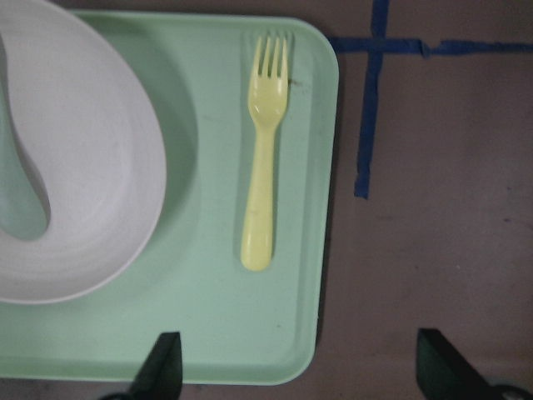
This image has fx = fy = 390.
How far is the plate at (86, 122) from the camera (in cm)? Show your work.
Physical size ≈ 17.2 cm
Edges: (82, 22), (82, 293)
Apparent size = 293 - 22 = 271 px
Distance = focal length × physical size / apparent size = 390 × 17.2 / 271 = 24.8 cm
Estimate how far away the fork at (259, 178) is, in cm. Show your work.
Physical size ≈ 15.1 cm
Edges: (252, 270), (271, 51)
Apparent size = √((271 - 252)² + (270 - 51)²) = 220 px
Distance = focal length × physical size / apparent size = 390 × 15.1 / 220 = 26.8 cm
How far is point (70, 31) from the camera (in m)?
0.23
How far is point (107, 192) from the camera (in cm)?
26.5
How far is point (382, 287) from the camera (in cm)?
29.1
